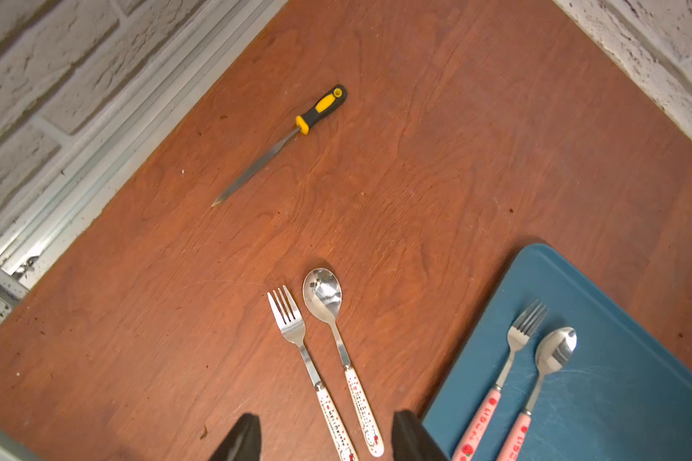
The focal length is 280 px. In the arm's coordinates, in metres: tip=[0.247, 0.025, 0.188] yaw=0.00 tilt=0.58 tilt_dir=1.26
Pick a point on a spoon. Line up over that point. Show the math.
Spoon: pixel (322, 288)
Where the gripper would land: (293, 328)
Error right in the picture ~ 0.026 m
Error up in the picture ~ 0.036 m
Picture right, in the arm's axes = (cos(yaw), sin(yaw)) = (cos(0.00), sin(0.00)) = (1.000, 0.000)
Picture up, in the arm's axes = (-sin(yaw), cos(yaw)) = (0.000, 1.000)
Move = error right * picture right + error up * picture up = 0.026 * (1.000, 0.000) + 0.036 * (0.000, 1.000) = (0.026, 0.036) m
Target = tip + move = (0.247, 0.025) + (0.026, 0.036) = (0.273, 0.061) m
Length of the move = sqrt(0.026**2 + 0.036**2) = 0.044 m
Lined up to begin with (within 0.02 m)? 0.044 >= 0.02, so no
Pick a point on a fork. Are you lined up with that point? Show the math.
Fork: pixel (283, 306)
Where the gripper would land: (293, 328)
Error right in the picture ~ -0.010 m
Error up in the picture ~ 0.020 m
Picture right, in the arm's axes = (cos(yaw), sin(yaw)) = (cos(0.00), sin(0.00)) = (1.000, 0.000)
Picture up, in the arm's axes = (-sin(yaw), cos(yaw)) = (0.000, 1.000)
Move = error right * picture right + error up * picture up = -0.010 * (1.000, 0.000) + 0.020 * (0.000, 1.000) = (-0.010, 0.020) m
Target = tip + move = (0.247, 0.025) + (-0.010, 0.020) = (0.237, 0.045) m
Length of the move = sqrt((-0.010)**2 + 0.020**2) = 0.022 m
Lined up (within 0.02 m)? 0.022 >= 0.02, so no
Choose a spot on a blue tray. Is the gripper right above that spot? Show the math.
Blue tray: pixel (631, 437)
Where the gripper would land: (293, 328)
Error right in the picture ~ 0.393 m
Error up in the picture ~ -0.128 m
Picture right, in the arm's axes = (cos(yaw), sin(yaw)) = (cos(0.00), sin(0.00)) = (1.000, 0.000)
Picture up, in the arm's axes = (-sin(yaw), cos(yaw)) = (0.000, 1.000)
Move = error right * picture right + error up * picture up = 0.393 * (1.000, 0.000) + (-0.128) * (0.000, 1.000) = (0.393, -0.128) m
Target = tip + move = (0.247, 0.025) + (0.393, -0.128) = (0.640, -0.103) m
Length of the move = sqrt(0.393**2 + (-0.128)**2) = 0.413 m
Lined up (within 0.02 m)? 0.413 >= 0.02, so no
